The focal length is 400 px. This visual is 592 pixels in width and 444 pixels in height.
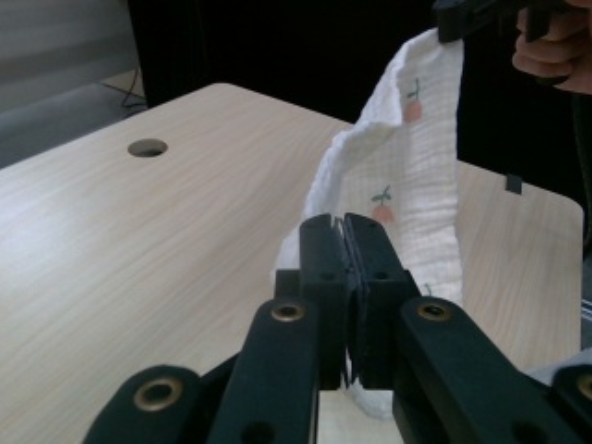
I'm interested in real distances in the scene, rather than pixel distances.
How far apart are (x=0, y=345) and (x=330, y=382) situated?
12.48 inches

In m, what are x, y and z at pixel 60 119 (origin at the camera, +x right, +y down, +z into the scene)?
(-1.062, -0.463, 1.809)

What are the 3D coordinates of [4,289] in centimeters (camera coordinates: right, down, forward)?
(-24.0, 5.6, 33.1)

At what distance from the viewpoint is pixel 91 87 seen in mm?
2100

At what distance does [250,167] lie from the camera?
0.510 m

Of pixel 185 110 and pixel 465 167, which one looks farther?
pixel 185 110

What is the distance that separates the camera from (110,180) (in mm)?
459

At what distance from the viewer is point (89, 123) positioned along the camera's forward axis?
181.9 cm

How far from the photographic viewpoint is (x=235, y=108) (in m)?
0.637

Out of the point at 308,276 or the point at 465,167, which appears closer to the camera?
the point at 308,276

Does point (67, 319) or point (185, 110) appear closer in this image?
point (67, 319)

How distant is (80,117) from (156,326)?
1856 mm

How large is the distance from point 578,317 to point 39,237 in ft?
1.663

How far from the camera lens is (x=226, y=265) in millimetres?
375

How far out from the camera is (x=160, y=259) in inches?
14.69

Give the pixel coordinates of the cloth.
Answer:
(398, 176)

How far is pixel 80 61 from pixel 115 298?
151.1cm

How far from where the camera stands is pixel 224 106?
636mm
